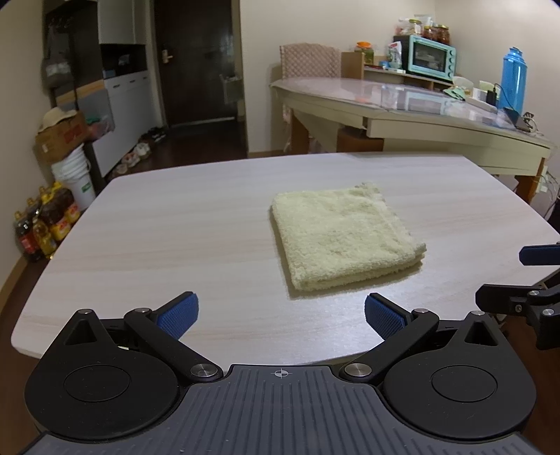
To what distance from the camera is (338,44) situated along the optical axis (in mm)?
1523

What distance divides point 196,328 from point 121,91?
2.643 metres

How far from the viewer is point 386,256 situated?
238 mm

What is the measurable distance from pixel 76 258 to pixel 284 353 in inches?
11.20

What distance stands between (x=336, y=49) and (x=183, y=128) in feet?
7.336

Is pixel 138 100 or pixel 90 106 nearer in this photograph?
pixel 90 106

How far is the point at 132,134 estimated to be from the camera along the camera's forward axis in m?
2.242

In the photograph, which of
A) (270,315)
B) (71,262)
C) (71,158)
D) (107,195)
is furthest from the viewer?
(71,158)

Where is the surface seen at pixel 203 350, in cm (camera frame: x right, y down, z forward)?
(-6.0, 9.1, 18.1)

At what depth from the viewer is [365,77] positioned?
5.213 feet

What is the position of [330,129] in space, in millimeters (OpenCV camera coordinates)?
(123, -258, 618)

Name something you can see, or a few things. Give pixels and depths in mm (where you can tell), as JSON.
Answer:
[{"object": "teal oven", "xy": [432, 58], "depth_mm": 1368}, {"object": "cream terry towel", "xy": [345, 236], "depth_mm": 253}, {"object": "blue flask", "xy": [513, 81]}, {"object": "glass-topped beige table", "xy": [403, 102]}, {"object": "pale wood-grain table", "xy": [175, 224], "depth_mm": 312}]

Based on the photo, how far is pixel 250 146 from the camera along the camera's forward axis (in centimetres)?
200.4

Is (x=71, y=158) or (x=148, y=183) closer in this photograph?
(x=148, y=183)

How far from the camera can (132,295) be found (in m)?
0.222

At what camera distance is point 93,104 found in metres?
1.633

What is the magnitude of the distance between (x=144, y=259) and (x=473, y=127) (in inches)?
29.45

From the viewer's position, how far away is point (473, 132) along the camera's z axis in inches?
20.07
